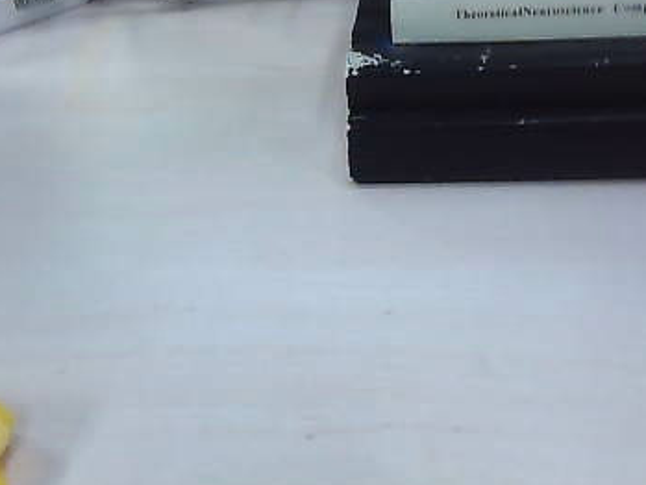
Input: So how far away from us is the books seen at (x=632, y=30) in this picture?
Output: 13.6 in
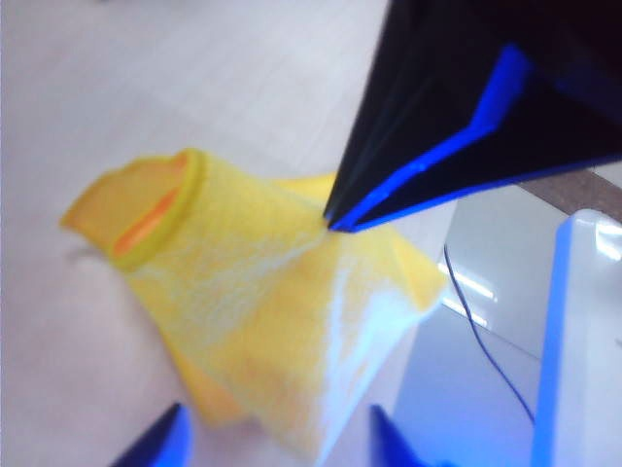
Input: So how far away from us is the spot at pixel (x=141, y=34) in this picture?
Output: 13.4 in
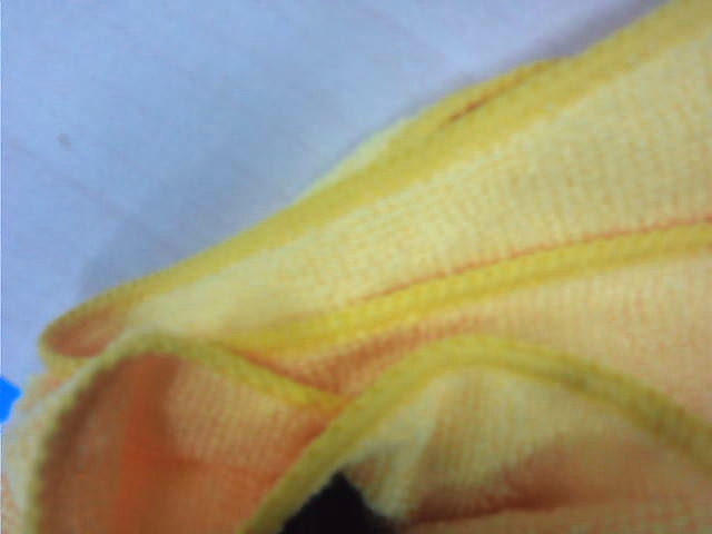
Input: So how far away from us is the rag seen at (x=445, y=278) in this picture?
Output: 3.4 in
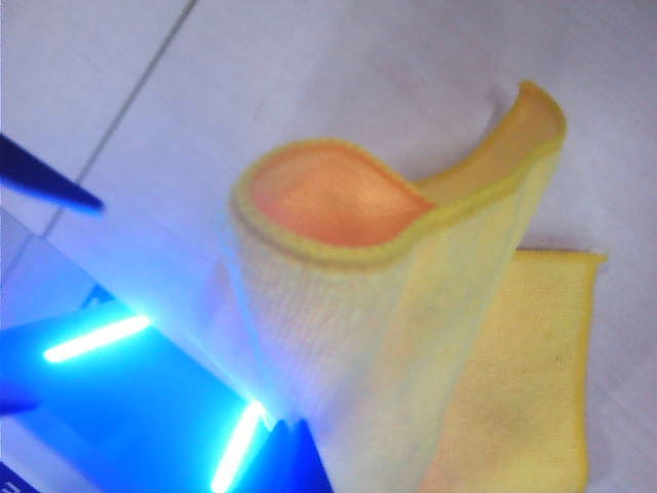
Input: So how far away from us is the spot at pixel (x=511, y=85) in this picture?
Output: 8.4 in
